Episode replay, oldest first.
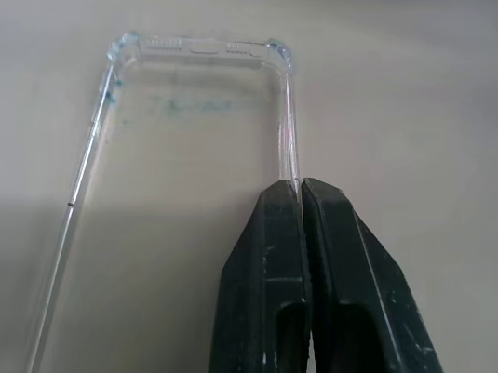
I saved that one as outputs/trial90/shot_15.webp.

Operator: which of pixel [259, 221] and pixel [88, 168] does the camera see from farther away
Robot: pixel [88, 168]
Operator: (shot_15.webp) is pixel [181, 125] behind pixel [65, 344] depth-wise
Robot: yep
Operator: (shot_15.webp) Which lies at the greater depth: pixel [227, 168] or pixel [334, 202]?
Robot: pixel [227, 168]
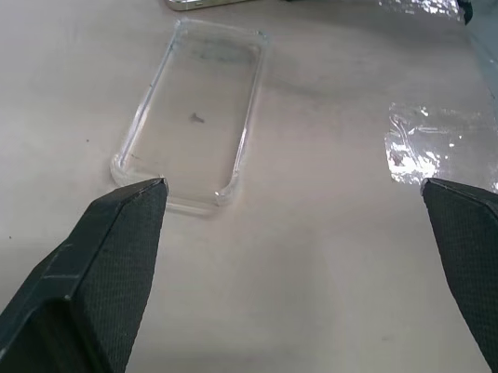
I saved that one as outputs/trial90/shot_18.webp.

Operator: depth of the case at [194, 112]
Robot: 196mm
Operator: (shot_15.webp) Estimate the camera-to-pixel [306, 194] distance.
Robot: 81mm
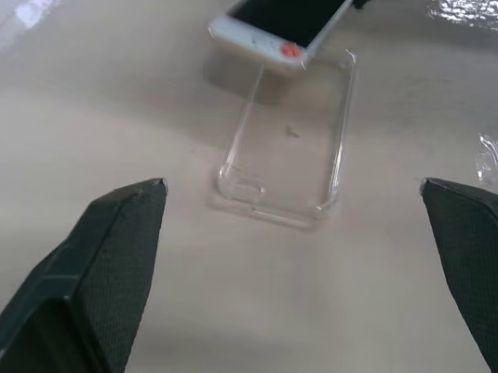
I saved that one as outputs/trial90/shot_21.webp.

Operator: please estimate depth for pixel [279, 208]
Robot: 177mm
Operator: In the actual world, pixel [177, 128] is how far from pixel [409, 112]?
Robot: 133mm
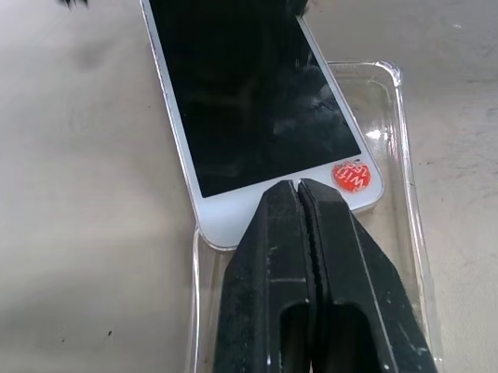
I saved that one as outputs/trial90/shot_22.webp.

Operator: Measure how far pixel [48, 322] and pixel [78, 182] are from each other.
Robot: 46mm
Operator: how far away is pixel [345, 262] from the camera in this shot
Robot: 62mm
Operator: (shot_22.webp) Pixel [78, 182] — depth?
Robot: 129mm
